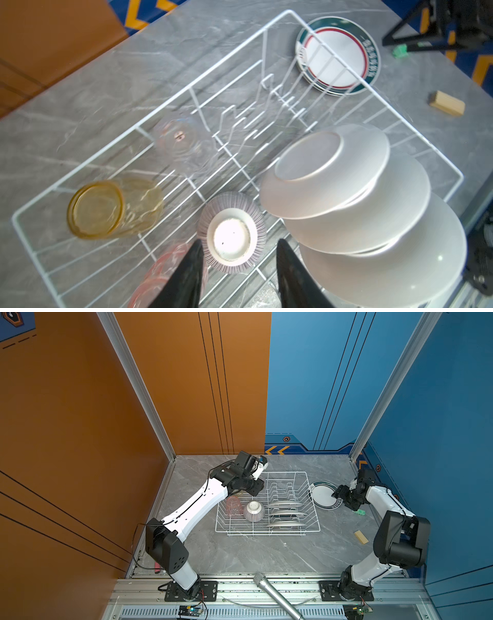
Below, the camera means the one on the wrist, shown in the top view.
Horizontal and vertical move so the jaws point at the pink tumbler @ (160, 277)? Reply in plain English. In the plane at right angles to the fingers, the tool must move to align with the pink tumbler @ (160, 277) by 87 mm to the left and 114 mm down.
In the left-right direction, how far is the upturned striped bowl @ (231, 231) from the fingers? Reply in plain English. To be in line with the upturned striped bowl @ (231, 231), the fingertips should slide 10 mm to the left.
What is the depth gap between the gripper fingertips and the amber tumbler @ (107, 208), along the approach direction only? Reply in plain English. Depth-wise, along the approach, the amber tumbler @ (107, 208) lies in front of the fingers by 92 mm.
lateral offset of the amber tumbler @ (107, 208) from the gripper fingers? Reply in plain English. The horizontal offset in the image from the tool tip to the amber tumbler @ (107, 208) is 153 mm to the left.
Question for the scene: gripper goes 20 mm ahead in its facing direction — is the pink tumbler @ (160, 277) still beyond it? yes
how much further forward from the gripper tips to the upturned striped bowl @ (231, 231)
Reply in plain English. The forward distance from the fingertips along the gripper's pointing direction to the upturned striped bowl @ (231, 231) is 98 mm.
